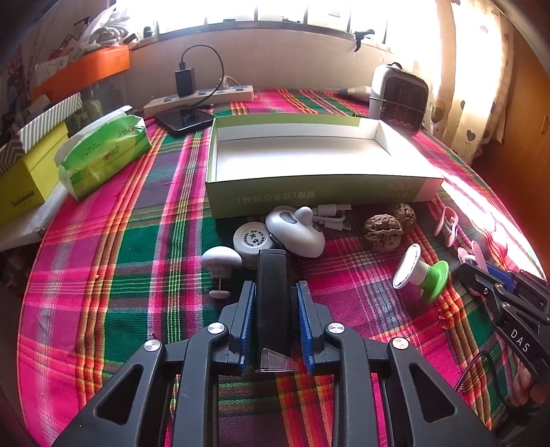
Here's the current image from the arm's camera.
(1) Measure the straight-line distance from the spot at pixel (x=329, y=388) to the spot at pixel (x=453, y=183). Answer in mm. Answer in a sentence.
Solution: A string stretched from the spot at pixel (x=329, y=388) to the spot at pixel (x=453, y=183) would measure 337 mm.
(2) Measure the straight-line distance from the spot at pixel (x=264, y=399) to the spot at pixel (x=413, y=163). Answer in mm. Answer in a sentence.
Solution: A string stretched from the spot at pixel (x=264, y=399) to the spot at pixel (x=413, y=163) would measure 283 mm.
(3) Measure the straight-line distance from the spot at pixel (x=118, y=160) to the spot at pixel (x=354, y=271). Answer in mm. Answer in a sentence.
Solution: A string stretched from the spot at pixel (x=118, y=160) to the spot at pixel (x=354, y=271) would measure 290 mm.
(4) Determine whether the spot at pixel (x=329, y=388) or the spot at pixel (x=413, y=163) is closer to the camera. Answer in a sentence.
Solution: Comparing the spot at pixel (x=329, y=388) with the spot at pixel (x=413, y=163), the nearer to the camera is the spot at pixel (x=329, y=388).
